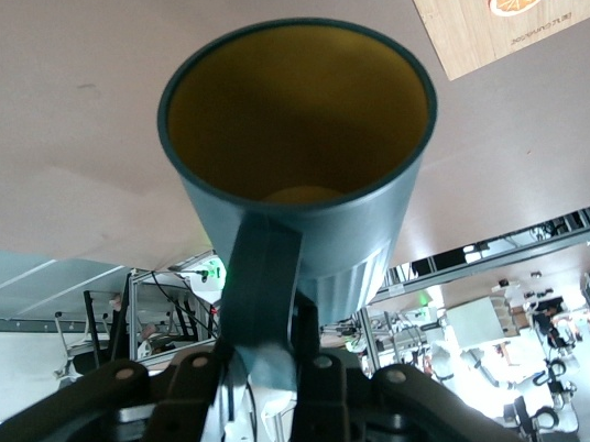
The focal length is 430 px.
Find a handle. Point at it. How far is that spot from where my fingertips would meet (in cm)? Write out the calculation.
Where the fingertips would meet: at (272, 345), depth ≈ 16.4 cm
Handle: at (265, 258), depth ≈ 11.4 cm
Forward = object depth - fingertip depth = 11.4 - 16.4 = -5.0 cm
Right of the fingertips ≈ 0.1 cm
Down from the fingertips ≈ -4.2 cm
Distance = √(forward² + right² + down²) = √((-5.0)² + 0.1² + (-4.2)²) = 6.5 cm
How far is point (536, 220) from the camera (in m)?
1.40
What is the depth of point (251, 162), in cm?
19.0
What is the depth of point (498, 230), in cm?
142.1
